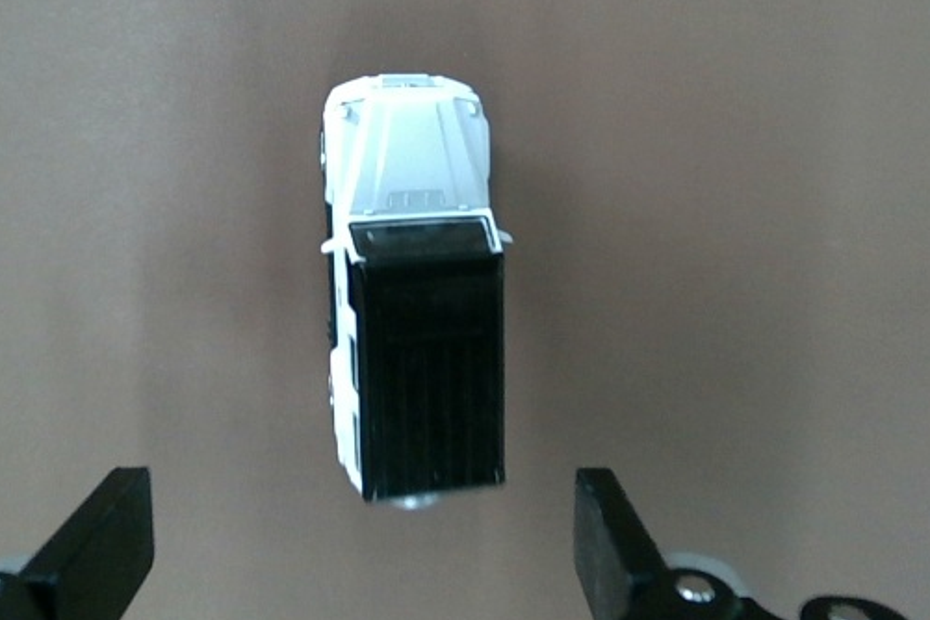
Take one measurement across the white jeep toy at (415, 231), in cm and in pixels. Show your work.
True span: about 12.7 cm
Opposite edges: (415, 75), (415, 505)
Apparent span = 505 - 75 = 430 px
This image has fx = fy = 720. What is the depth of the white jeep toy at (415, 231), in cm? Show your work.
Depth = focal length * true span / apparent span = 720 * 12.7 / 430 = 21.3 cm
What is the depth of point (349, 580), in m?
0.258
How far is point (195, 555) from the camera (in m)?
0.245
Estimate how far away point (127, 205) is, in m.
0.227
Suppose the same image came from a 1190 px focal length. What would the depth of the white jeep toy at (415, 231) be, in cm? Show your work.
Depth = focal length * true span / apparent span = 1190 * 12.7 / 430 = 35.1 cm
